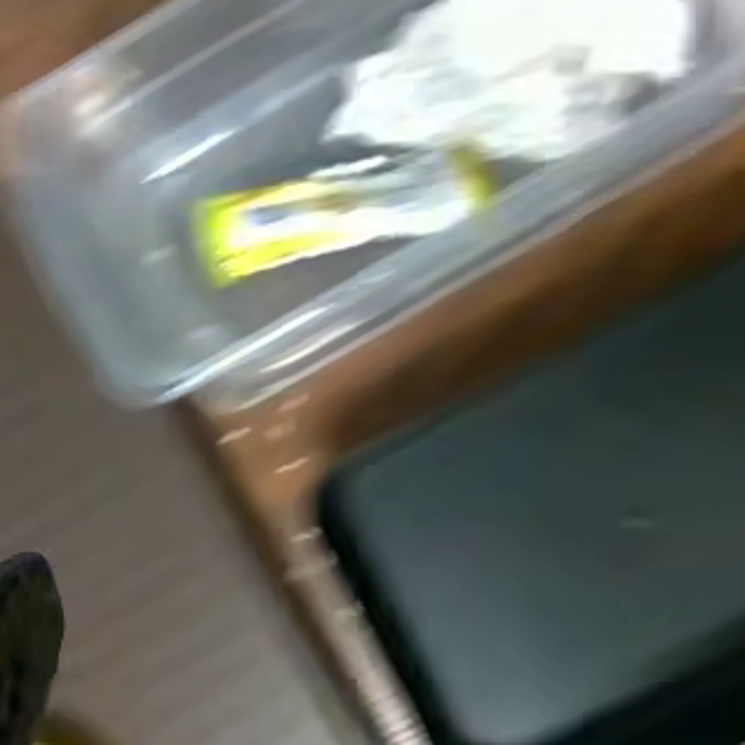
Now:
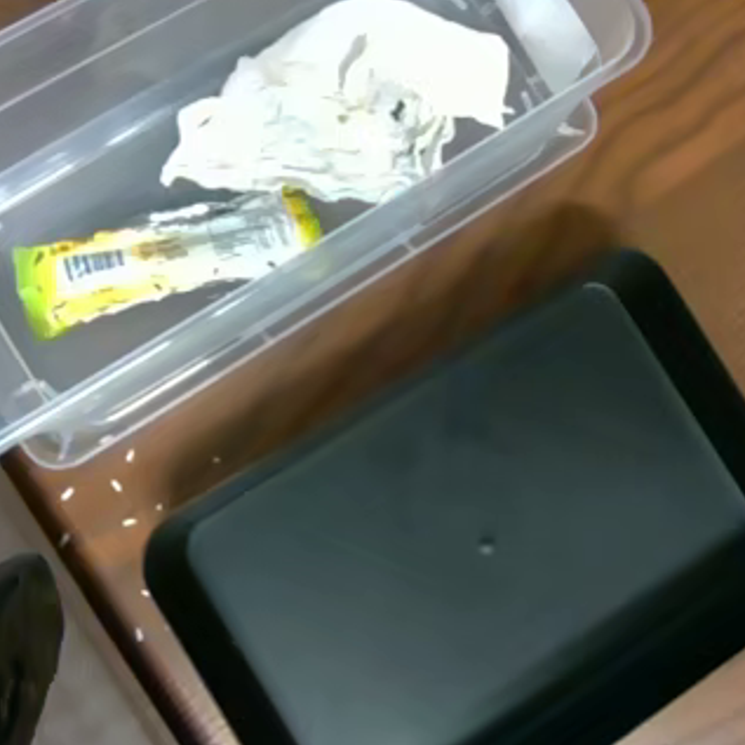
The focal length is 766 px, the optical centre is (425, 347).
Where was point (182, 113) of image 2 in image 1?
[350, 70]
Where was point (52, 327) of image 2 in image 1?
[222, 279]
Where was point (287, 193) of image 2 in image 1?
[454, 150]
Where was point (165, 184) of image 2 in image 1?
[335, 139]
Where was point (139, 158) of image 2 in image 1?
[310, 113]
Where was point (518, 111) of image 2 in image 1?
[697, 66]
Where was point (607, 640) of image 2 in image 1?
out of view
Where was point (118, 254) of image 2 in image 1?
[288, 208]
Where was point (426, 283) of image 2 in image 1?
[589, 246]
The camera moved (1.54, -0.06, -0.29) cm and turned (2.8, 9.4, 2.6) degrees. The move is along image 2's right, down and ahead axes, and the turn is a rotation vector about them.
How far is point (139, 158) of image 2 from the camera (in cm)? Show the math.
Match in image 1: (310, 113)
Lens distortion: small
Corrected for the turn = (310, 113) rotated by (-2.8, -9.4, -2.6) degrees = (169, 153)
Parallax in x = 169 − 139 = 30 px
Pixels from centre = 169 − 425 = -256 px
Depth = (focal length × move right − pixels from centre × move ahead) ÷ parallax = (766 × 1.54 − (-256) × (-0.29)) ÷ 30 = (1179.64 − 74.24) ÷ 30 = 1105.4 ÷ 30 = 36.8 cm
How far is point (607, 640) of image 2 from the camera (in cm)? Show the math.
Match in image 1: out of view, so can't triangulate
Depth by eye ≈ 37.3 cm
